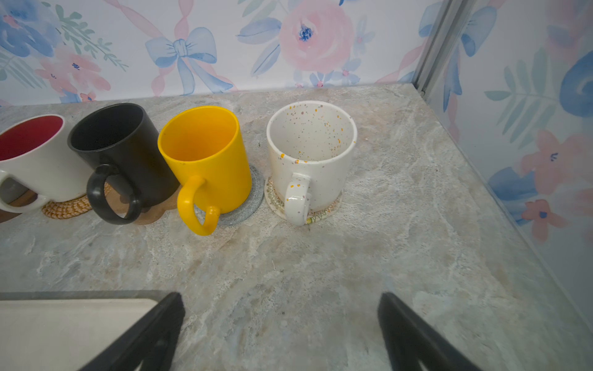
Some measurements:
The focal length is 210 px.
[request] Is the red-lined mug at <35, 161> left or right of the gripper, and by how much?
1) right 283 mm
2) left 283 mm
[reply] 2
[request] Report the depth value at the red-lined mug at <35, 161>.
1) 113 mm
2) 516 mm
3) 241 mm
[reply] 3
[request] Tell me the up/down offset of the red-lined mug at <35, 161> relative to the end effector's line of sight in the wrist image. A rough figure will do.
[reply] up 3 mm
